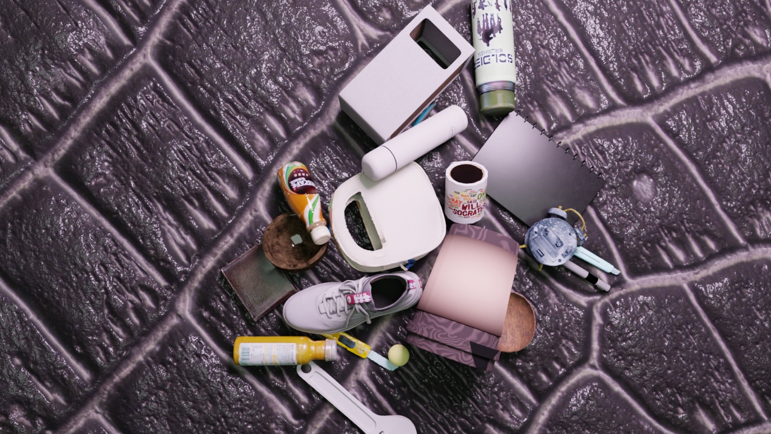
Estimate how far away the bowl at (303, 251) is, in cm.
102.7
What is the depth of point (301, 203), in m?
0.975
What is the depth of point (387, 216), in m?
0.966
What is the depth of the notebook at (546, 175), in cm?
106.8
